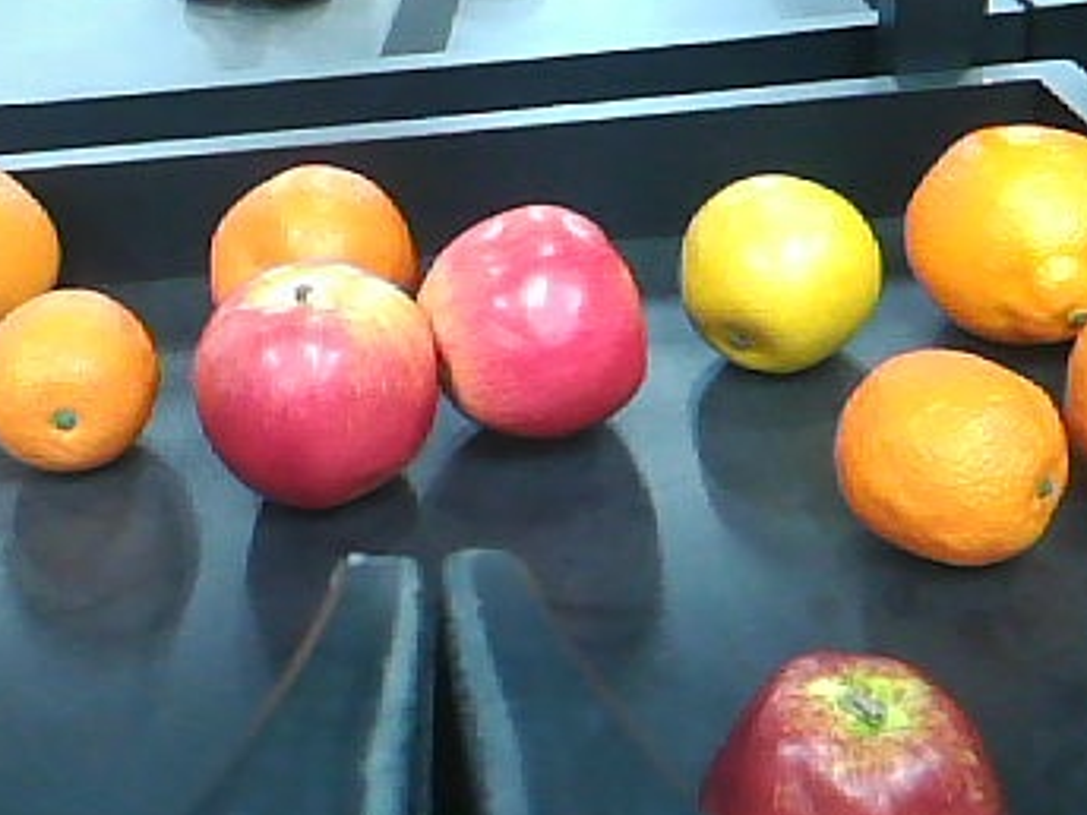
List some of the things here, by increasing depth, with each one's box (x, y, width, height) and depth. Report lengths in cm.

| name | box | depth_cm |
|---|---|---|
| orange fruit | [834, 347, 234, 218] | 50.9 |
| red apple | [193, 262, 246, 247] | 57.3 |
| red apple | [417, 205, 231, 234] | 59.2 |
| yellow lemon | [679, 174, 203, 199] | 63.1 |
| orange fruit | [209, 161, 211, 142] | 68.3 |

